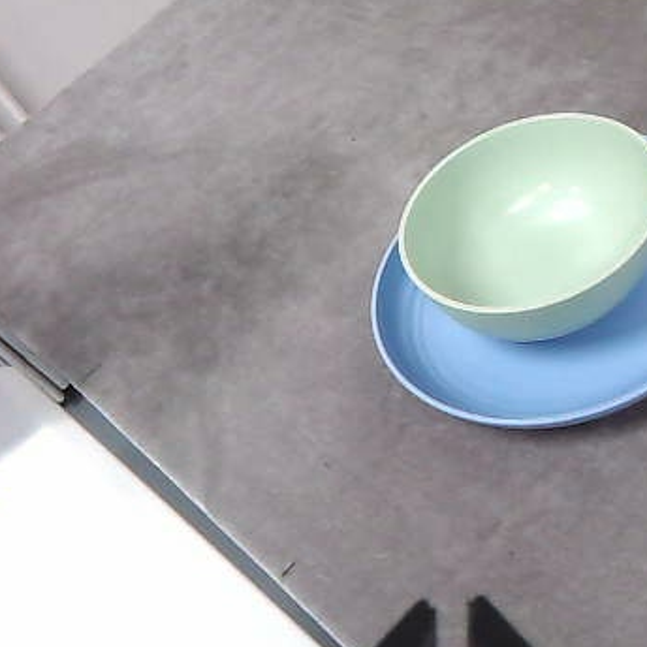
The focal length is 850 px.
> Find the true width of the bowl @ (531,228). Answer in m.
0.134 metres
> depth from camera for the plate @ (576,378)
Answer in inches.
16.6 inches
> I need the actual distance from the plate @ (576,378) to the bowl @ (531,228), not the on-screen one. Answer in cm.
10.4 centimetres
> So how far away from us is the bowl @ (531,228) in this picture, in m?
0.475 metres
